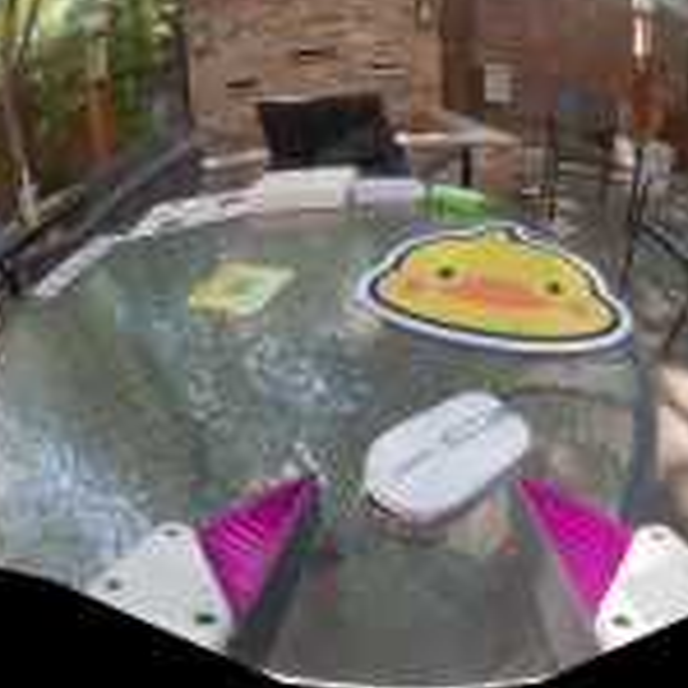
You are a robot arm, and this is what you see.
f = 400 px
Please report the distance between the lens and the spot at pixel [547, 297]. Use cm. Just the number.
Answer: 32.8
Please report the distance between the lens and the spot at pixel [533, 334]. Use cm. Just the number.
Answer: 29.1
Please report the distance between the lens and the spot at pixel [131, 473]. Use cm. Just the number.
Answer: 22.8
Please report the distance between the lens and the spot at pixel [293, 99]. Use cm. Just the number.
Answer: 97.4
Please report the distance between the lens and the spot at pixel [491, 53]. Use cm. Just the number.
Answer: 332.7
